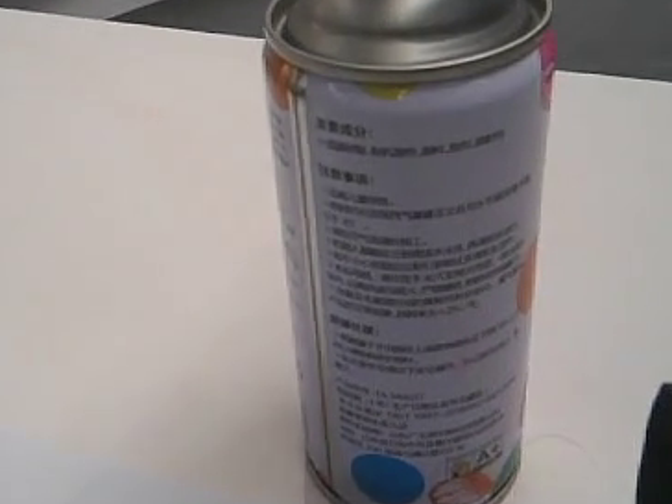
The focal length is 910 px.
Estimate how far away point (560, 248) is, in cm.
33.0
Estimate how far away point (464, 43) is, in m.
0.170
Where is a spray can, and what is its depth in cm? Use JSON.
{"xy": [408, 56], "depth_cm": 16.8}
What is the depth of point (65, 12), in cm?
85.2
